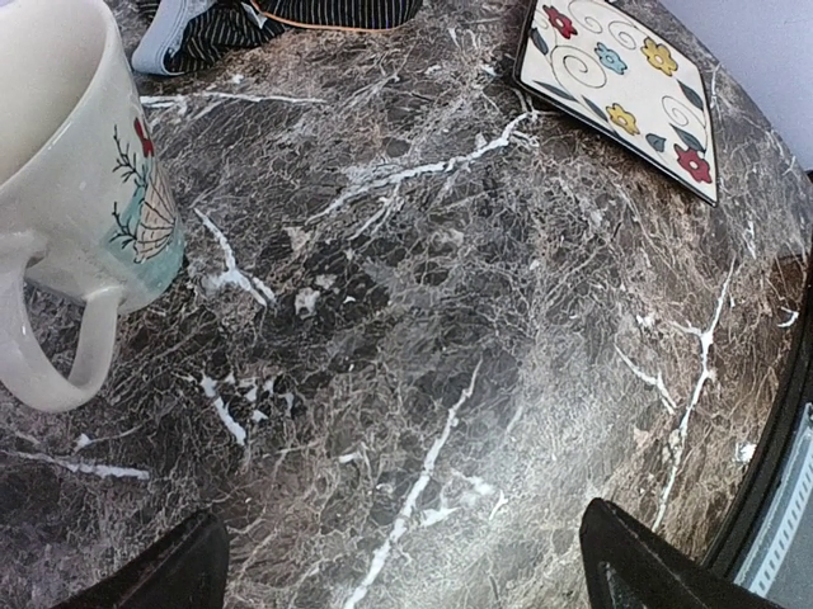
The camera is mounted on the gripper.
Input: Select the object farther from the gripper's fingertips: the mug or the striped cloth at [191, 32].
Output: the striped cloth
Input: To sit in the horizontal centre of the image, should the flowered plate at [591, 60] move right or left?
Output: left
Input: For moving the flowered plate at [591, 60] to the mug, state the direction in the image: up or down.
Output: down
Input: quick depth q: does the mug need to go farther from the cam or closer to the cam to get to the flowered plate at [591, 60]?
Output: farther
